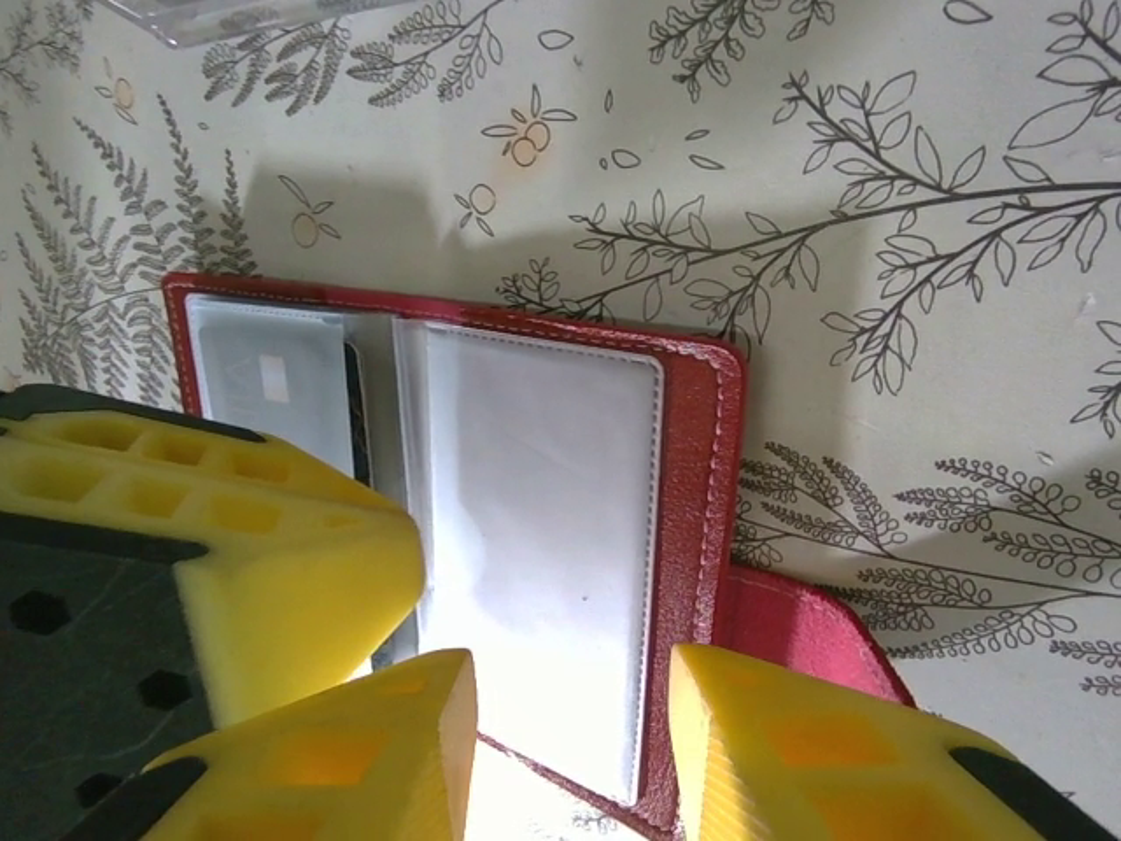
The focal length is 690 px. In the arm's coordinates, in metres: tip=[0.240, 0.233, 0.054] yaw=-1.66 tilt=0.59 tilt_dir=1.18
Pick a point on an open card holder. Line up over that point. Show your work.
Open card holder: at (710, 456)
Spot straight below the gripper: (682, 568)
Error right in the image ≈ 0.004 m
Error up in the image ≈ 0.021 m
Image right, in the arm's axes = (cos(yaw), sin(yaw)) = (cos(-1.66), sin(-1.66)) = (-0.089, -0.996)
Image up, in the arm's axes = (-sin(yaw), cos(yaw)) = (0.996, -0.089)
Move = error right × image right + error up × image up = 0.004 × (-0.089, -0.996) + 0.021 × (0.996, -0.089) = (0.021, -0.006) m
Goal = tip + move = (0.240, 0.233) + (0.021, -0.006) = (0.261, 0.227) m
Length of the move = √(0.021² + (-0.006)²) = 0.022 m
Lined up before moving (within 0.02 m)? 0.022 ≥ 0.02, so no
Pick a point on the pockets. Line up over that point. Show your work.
Pockets: at (545, 528)
Spot straight below the gripper: (682, 568)
Error right in the image ≈ -0.029 m
Error up in the image ≈ 0.001 m
Image right, in the arm's axes = (cos(yaw), sin(yaw)) = (cos(-1.66), sin(-1.66)) = (-0.089, -0.996)
Image up, in the arm's axes = (-sin(yaw), cos(yaw)) = (0.996, -0.089)
Move = error right × image right + error up × image up = -0.029 × (-0.089, -0.996) + 0.001 × (0.996, -0.089) = (0.004, 0.029) m
Goal = tip + move = (0.240, 0.233) + (0.004, 0.029) = (0.244, 0.262) m
Length of the move = √(0.004² + 0.029²) = 0.029 m
Lined up before moving (within 0.02 m)? 0.029 ≥ 0.02, so no
